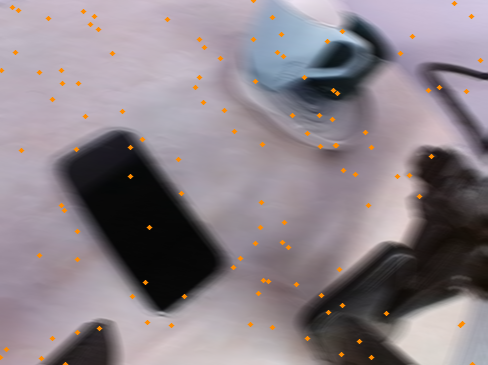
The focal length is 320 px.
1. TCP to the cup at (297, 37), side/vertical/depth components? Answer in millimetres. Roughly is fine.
70 right, 86 up, 233 forward
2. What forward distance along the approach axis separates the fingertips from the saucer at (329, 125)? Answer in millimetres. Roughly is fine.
288
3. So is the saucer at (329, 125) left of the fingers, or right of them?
right
